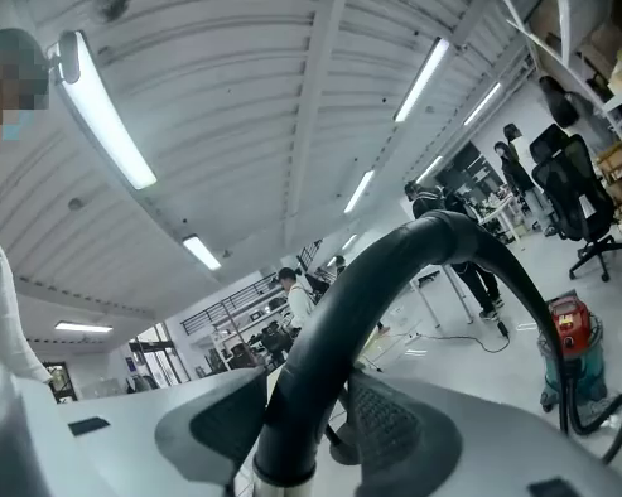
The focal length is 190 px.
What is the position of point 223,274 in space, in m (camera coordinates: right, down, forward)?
(-2.092, 0.584, 4.295)

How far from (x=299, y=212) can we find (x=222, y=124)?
7.931 feet

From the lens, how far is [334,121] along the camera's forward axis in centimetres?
234.3

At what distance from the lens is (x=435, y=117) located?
326.9cm

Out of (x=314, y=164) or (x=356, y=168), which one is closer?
(x=314, y=164)

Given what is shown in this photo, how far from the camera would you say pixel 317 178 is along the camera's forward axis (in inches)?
128.64

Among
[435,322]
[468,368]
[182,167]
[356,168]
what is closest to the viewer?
[468,368]

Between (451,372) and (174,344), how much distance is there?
24.171 ft

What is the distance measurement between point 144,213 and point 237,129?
4.150 feet

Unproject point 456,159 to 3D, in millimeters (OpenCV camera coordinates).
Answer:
(4510, -2937, 5030)

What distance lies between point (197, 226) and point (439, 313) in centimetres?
370.1

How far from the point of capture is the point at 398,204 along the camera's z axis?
4.996 meters

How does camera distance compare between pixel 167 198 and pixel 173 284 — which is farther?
pixel 173 284

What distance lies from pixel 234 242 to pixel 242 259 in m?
0.901

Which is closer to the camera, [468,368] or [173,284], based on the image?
[468,368]

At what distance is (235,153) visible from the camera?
1.982 m

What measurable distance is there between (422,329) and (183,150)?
346.2 cm

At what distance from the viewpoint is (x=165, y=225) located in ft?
6.687

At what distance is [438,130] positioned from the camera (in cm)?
378.7

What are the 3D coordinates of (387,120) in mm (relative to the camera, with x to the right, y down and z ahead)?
(1237, -2120, 2777)

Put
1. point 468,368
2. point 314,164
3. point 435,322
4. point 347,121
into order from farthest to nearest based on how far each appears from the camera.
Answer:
point 314,164, point 347,121, point 435,322, point 468,368

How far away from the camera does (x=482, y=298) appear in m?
1.490

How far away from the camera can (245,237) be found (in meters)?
3.506
